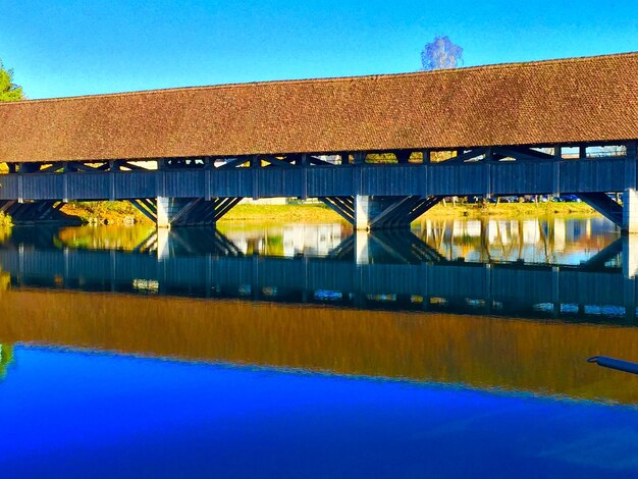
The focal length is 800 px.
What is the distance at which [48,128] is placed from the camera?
131 ft

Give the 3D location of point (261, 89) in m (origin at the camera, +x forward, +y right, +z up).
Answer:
(38.06, -2.74, 7.16)

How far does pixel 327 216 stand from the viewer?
201ft

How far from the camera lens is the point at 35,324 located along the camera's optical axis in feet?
42.1

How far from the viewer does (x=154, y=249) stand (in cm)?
2858

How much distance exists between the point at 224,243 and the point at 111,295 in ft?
52.5

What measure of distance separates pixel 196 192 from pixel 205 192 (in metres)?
0.51

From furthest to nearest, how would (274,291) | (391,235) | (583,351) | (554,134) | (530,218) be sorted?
(530,218), (391,235), (554,134), (274,291), (583,351)

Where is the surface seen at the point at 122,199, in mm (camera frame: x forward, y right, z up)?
(38688, -9500, 1949)

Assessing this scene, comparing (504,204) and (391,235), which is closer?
(391,235)

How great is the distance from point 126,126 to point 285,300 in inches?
1003

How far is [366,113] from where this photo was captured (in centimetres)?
3400

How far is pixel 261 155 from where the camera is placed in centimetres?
3531

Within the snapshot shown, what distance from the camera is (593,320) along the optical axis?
12734 millimetres

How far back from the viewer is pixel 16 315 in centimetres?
1373

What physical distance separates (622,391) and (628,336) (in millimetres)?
3245

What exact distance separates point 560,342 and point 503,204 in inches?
2302

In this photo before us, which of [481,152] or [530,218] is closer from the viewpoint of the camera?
[481,152]

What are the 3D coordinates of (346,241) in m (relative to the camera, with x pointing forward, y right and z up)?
(34.03, 1.15, -0.07)

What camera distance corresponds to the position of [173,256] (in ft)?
83.3

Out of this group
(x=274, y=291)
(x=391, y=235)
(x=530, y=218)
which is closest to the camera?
(x=274, y=291)

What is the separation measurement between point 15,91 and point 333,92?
32984 mm

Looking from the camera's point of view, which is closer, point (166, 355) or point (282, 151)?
point (166, 355)
